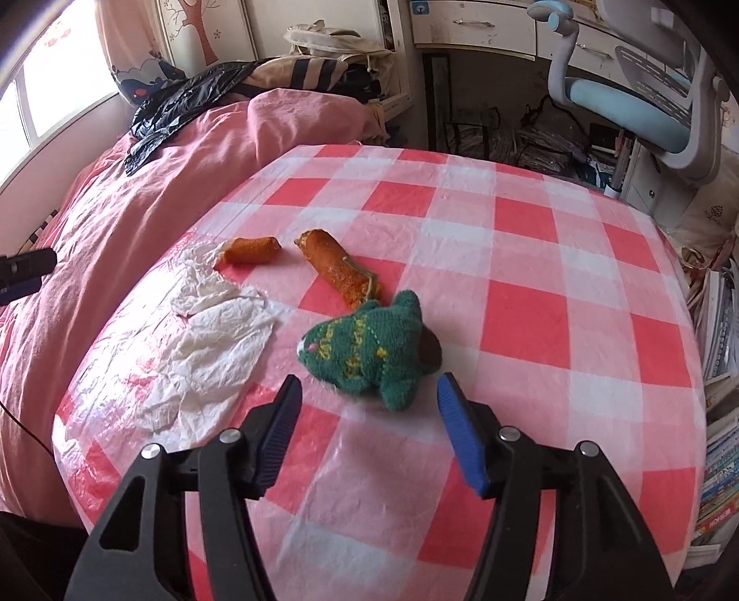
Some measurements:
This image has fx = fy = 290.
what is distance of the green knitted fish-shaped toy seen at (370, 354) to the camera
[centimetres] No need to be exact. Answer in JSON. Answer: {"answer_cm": 12}
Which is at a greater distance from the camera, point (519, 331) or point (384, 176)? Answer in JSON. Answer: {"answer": "point (384, 176)"}
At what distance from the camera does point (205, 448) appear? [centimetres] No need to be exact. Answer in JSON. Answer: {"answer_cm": 6}
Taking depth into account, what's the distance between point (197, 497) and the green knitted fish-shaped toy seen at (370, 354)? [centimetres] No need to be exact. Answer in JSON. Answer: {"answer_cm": 12}
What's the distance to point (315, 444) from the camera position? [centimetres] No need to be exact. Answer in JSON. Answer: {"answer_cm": 12}
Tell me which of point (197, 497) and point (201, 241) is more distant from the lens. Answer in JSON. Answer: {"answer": "point (201, 241)"}
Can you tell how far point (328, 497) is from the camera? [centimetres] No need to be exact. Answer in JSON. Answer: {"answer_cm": 11}
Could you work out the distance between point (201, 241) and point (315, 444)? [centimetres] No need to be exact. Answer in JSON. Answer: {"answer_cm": 23}
